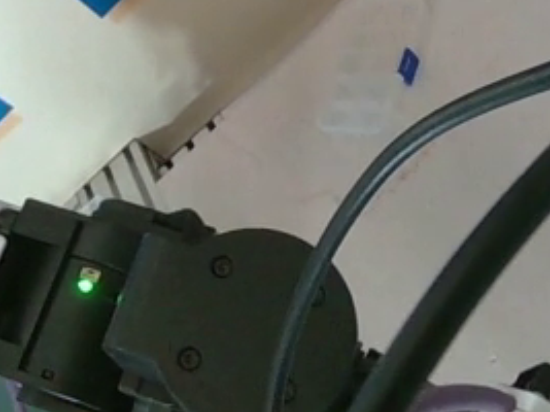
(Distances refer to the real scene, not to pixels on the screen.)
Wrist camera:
* **distance the spot at (x=445, y=404) to the spot at (x=242, y=139):** 512mm.
* **more distant of the spot at (x=285, y=176) / the spot at (x=497, y=330):** The spot at (x=285, y=176).
* **depth reading for the spot at (x=215, y=139):** 775mm.
* **dist the spot at (x=437, y=254) to the spot at (x=272, y=19):** 347mm.
* **the spot at (x=272, y=19)/the spot at (x=437, y=254) closer to camera:** The spot at (x=437, y=254).
* **distance from camera to the spot at (x=445, y=404):** 264mm.
